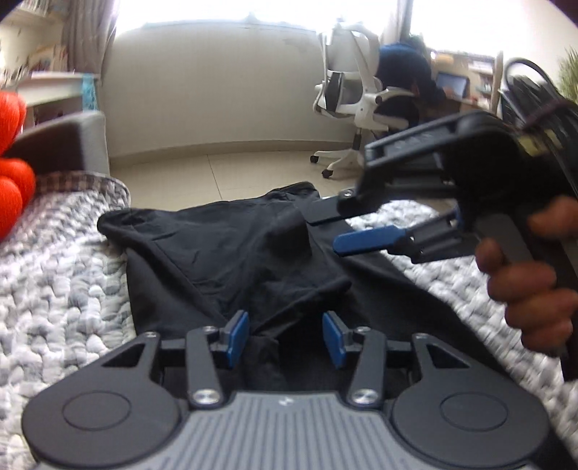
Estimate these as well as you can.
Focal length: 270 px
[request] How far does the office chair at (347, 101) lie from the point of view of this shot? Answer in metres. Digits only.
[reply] 1.475
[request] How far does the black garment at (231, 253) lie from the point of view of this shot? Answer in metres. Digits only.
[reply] 0.216
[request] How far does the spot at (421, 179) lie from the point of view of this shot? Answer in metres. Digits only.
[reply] 0.122
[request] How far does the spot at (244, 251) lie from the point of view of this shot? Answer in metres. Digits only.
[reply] 0.217
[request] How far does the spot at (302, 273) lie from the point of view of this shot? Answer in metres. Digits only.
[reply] 0.194
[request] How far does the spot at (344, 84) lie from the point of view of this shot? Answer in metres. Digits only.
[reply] 1.427
